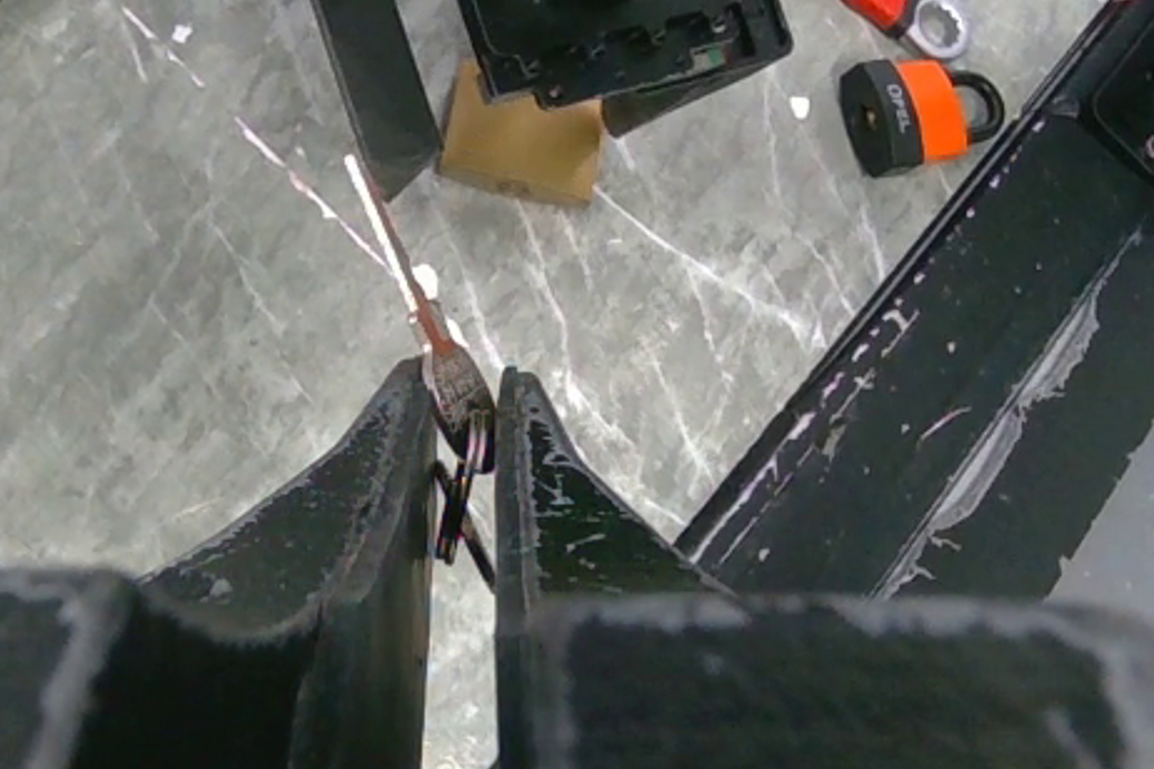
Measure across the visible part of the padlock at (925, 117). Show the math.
Actual size ≈ 4.2 cm
Edges: (911, 61), (936, 161)
Apparent size = √((936 − 911)² + (161 − 61)²) = 103 px
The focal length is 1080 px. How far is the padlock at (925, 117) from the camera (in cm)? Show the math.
Depth = focal length × actual size / apparent size = 1080 × 4.2 / 103 = 44.0 cm
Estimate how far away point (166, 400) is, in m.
0.355
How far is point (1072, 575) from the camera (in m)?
0.415
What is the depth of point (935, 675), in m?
0.033
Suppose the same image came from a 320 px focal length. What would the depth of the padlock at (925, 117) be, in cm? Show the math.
Depth = focal length × actual size / apparent size = 320 × 4.2 / 103 = 13.0 cm
